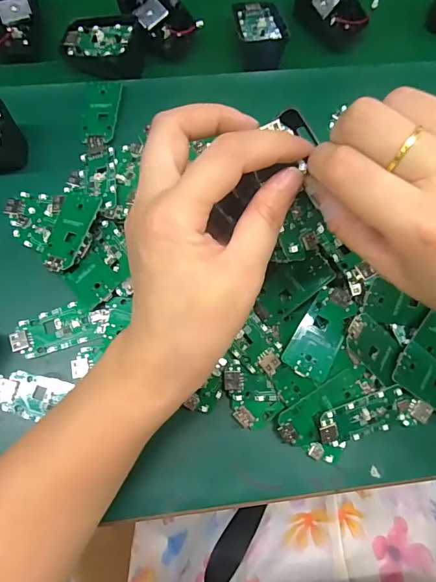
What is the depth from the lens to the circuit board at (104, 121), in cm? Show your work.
Edge pixels: (105, 82), (94, 151)
Real size parallel to the image plane ≈ 5.9 cm
Size in the image = √((105 - 94)² + (151 - 82)²) = 70 px
Focal length ≈ 400 px
Depth = focal length × real size / size in the image = 400 × 5.9 / 70 = 33.7 cm
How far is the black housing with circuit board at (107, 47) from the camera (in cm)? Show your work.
Edge pixels: (59, 47), (144, 47)
Real size parallel to the image plane ≈ 7.2 cm
Size in the image = 144 - 59 = 85 px
Depth = focal length × real size / size in the image = 400 × 7.2 / 85 = 33.9 cm
